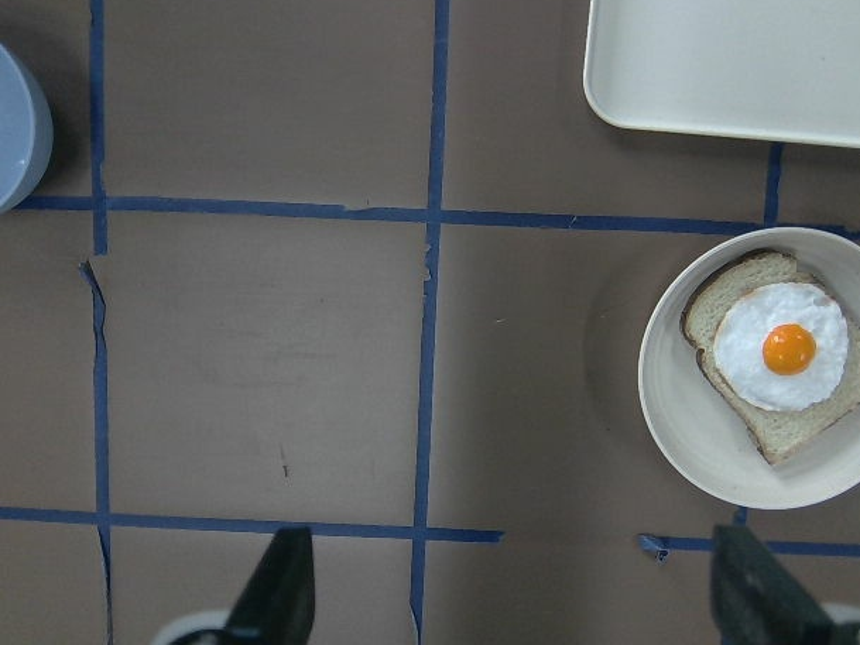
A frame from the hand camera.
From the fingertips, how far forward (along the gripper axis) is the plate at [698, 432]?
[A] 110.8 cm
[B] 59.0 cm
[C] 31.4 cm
[C]
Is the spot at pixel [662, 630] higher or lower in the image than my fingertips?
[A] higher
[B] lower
[B]
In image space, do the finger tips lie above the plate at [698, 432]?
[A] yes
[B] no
[B]
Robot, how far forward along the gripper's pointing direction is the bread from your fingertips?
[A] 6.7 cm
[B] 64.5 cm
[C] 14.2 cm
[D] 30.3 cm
[D]
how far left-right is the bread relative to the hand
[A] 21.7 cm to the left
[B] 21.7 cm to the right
[B]
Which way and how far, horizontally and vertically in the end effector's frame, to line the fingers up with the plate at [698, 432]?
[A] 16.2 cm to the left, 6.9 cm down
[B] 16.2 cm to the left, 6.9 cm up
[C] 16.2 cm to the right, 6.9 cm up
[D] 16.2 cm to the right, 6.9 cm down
[D]
